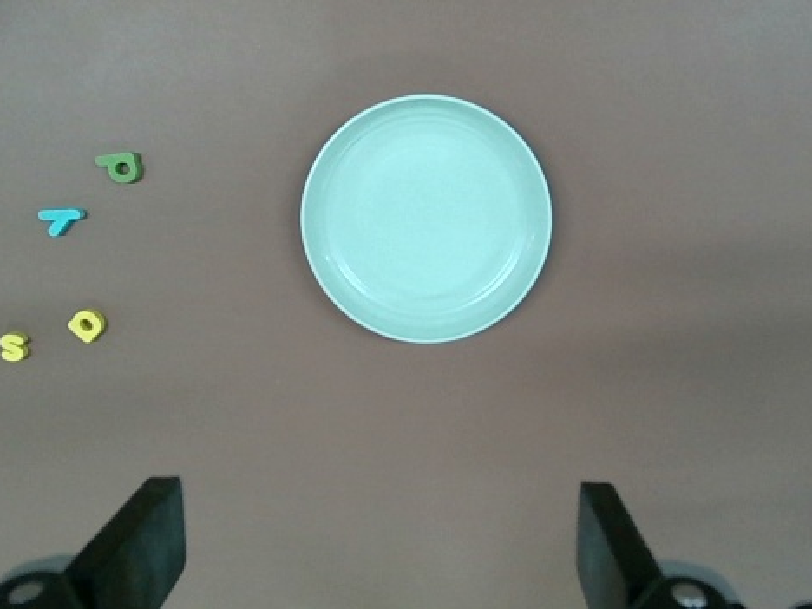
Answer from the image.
the green plate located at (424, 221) distance (gripper tips): 39.7 centimeters
